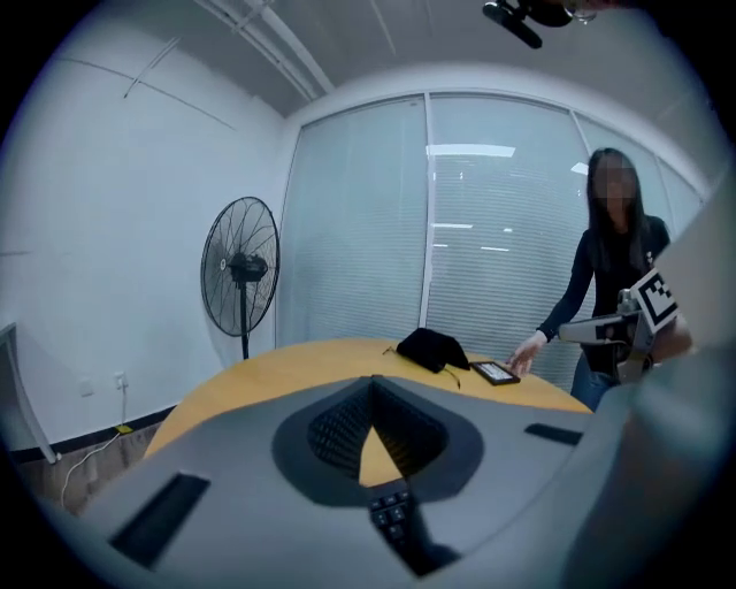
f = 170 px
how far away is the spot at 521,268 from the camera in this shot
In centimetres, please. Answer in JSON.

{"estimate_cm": 69.5}

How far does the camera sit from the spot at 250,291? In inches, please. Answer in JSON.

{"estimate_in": 36.8}

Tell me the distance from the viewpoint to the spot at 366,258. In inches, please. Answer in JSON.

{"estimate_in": 38.7}

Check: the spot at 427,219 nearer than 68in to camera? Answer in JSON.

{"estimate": true}

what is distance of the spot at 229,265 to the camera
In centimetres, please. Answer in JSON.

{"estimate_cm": 79.9}

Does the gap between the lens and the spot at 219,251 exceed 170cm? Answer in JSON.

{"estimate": false}

